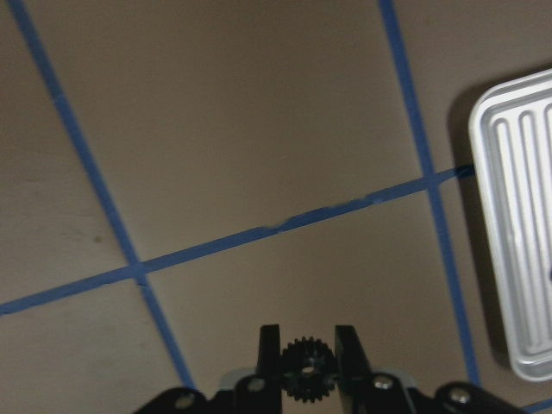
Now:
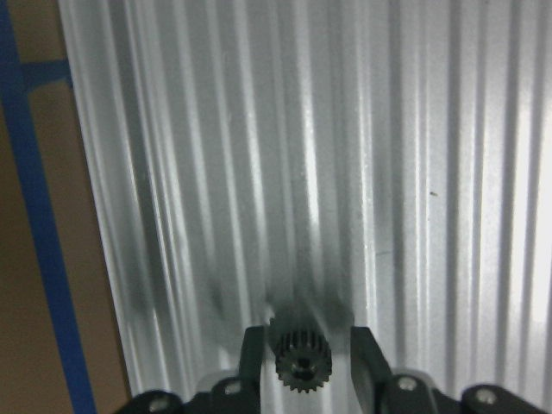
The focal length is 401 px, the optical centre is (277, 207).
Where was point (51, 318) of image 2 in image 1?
[446, 286]
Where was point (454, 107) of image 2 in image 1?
out of view
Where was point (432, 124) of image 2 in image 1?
out of view
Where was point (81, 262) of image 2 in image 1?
[461, 256]
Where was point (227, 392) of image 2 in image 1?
on the gripper
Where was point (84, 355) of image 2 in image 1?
[461, 300]
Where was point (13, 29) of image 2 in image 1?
[433, 159]
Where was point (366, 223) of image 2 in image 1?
out of view
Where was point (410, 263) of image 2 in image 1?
out of view
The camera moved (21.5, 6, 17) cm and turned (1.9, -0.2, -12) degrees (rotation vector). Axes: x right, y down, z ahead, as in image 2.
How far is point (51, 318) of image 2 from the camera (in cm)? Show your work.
Same point in image 1: (446, 286)
Lens distortion: small
With the camera's turn undone = (446, 286) rotated by (-1.9, 0.2, 12) degrees = (427, 334)
Shift in x = 427 − 51 = 376 px
Pixels from centre = 427 − 277 = 150 px
Depth = (focal length × move right − pixels from centre × move ahead) ÷ shift = (401 × 21.5 − 150 × 17) ÷ 376 = (8621.5 − 2550) ÷ 376 = 6071.5 ÷ 376 = 16.1 cm
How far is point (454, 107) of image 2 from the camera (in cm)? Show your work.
Same point in image 1: out of view, so can't triangulate
Depth by eye ≈ 14.1 cm
